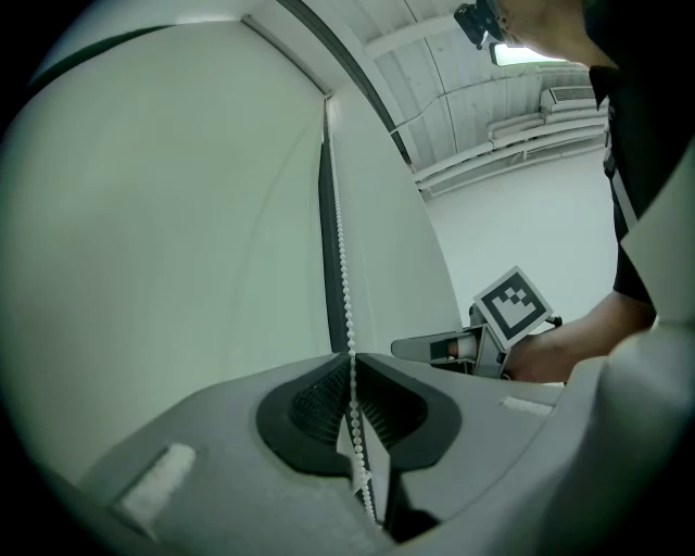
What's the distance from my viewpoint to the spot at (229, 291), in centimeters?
Approx. 19.0 cm
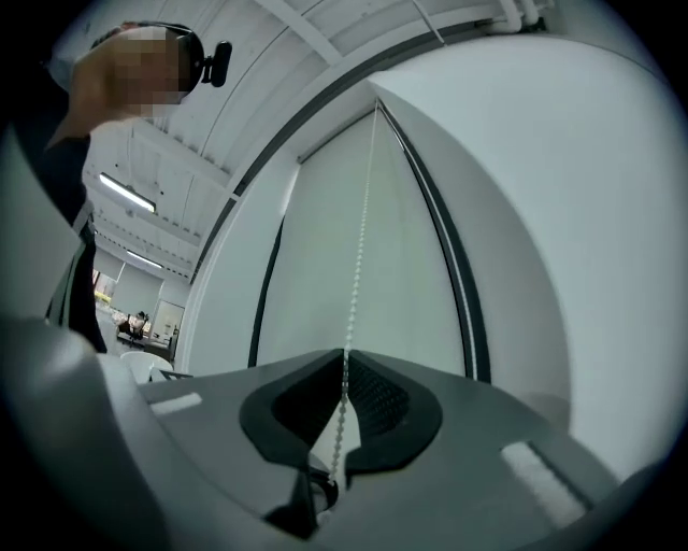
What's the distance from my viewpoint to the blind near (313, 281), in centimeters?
Approx. 51.2 cm
